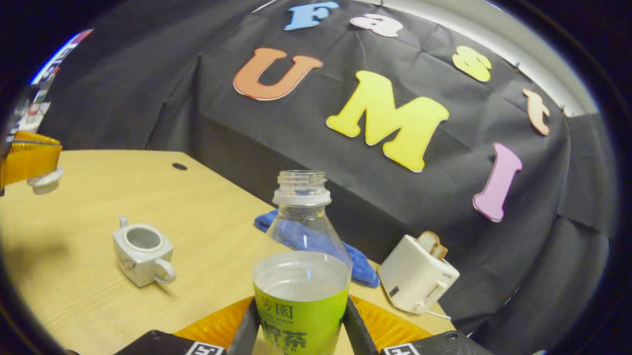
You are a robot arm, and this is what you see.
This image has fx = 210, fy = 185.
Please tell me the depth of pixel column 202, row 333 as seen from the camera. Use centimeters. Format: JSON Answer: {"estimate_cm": 6.2}
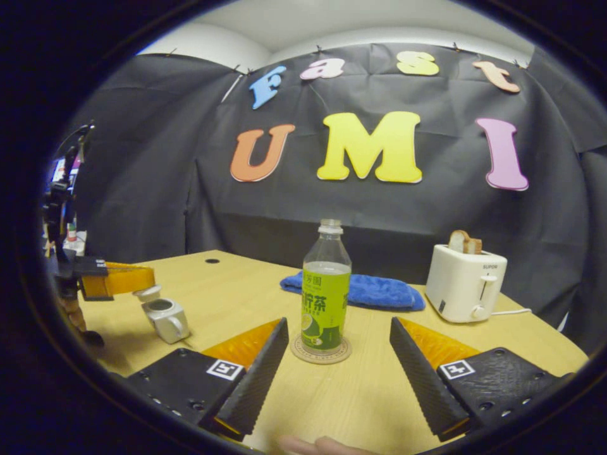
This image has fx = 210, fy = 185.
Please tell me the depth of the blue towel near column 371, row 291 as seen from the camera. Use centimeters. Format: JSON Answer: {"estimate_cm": 44.4}
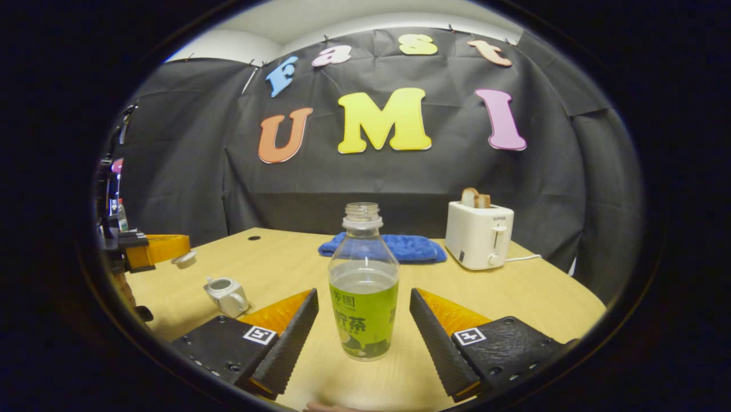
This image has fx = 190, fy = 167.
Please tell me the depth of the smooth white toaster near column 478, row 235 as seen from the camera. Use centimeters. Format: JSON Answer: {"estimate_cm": 34.6}
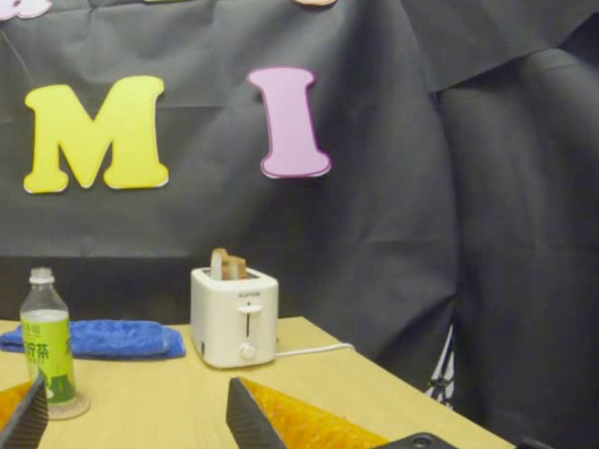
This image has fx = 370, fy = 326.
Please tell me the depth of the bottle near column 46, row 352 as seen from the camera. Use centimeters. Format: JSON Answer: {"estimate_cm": 31.2}
